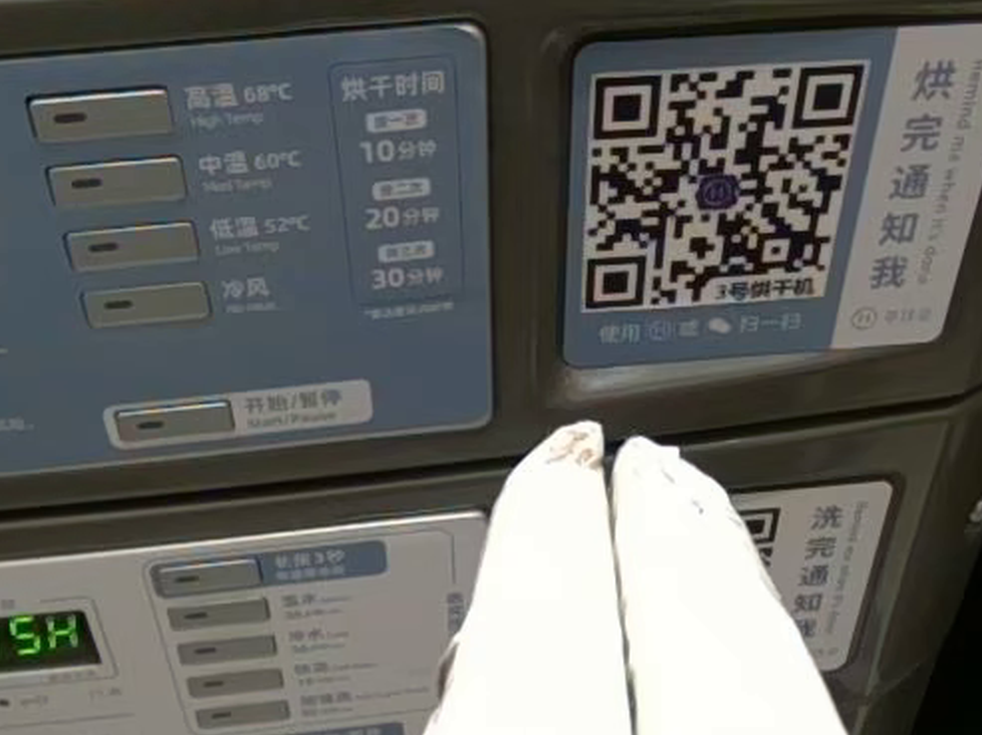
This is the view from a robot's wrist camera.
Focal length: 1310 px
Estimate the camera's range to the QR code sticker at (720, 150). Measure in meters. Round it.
0.30m
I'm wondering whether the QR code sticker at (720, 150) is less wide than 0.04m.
no
